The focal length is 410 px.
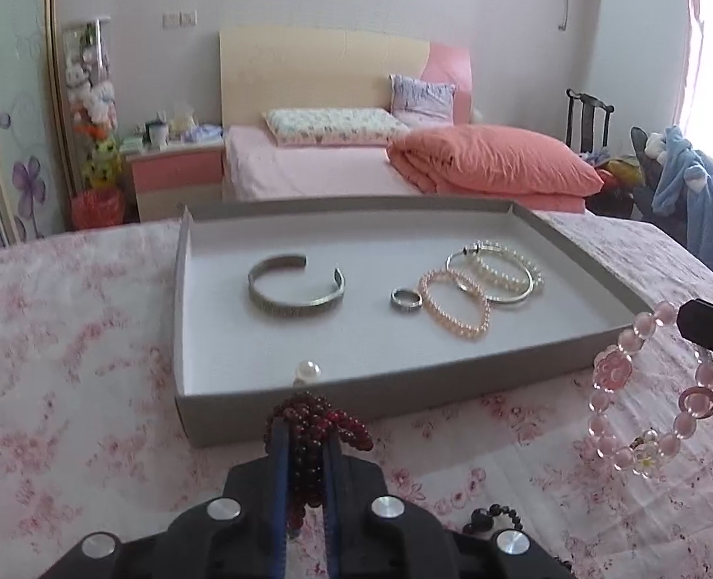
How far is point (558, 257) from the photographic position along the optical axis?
13.77 inches

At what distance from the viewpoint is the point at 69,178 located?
5.638 ft

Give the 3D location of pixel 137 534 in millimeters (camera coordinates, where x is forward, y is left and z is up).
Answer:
(122, 85, -97)

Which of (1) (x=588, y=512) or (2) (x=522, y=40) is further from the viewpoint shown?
(2) (x=522, y=40)

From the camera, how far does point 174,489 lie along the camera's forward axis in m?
0.14

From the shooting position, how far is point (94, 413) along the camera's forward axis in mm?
168

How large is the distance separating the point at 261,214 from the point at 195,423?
21.0 centimetres

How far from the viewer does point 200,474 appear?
0.502 ft

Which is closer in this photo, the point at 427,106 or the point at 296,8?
the point at 296,8

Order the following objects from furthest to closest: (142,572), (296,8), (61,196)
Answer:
(296,8) → (61,196) → (142,572)

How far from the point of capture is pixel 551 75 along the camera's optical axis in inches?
97.69

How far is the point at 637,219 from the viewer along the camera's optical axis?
78.13 inches

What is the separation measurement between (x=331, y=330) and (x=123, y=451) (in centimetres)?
13.7

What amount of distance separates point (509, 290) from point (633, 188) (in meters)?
2.21

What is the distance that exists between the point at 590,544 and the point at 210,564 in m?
0.17

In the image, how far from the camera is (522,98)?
252.3 cm

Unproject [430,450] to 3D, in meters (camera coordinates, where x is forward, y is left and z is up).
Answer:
(0.180, -0.037, -0.075)

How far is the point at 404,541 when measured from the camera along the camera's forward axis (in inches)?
2.53

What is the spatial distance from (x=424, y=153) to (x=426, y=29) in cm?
129.8

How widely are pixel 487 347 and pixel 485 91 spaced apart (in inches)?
105.43

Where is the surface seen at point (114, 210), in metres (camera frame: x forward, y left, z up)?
(1.618, 1.095, 0.395)

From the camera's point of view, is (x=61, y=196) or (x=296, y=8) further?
(x=296, y=8)

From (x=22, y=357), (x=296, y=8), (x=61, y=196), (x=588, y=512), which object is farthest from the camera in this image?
(x=296, y=8)
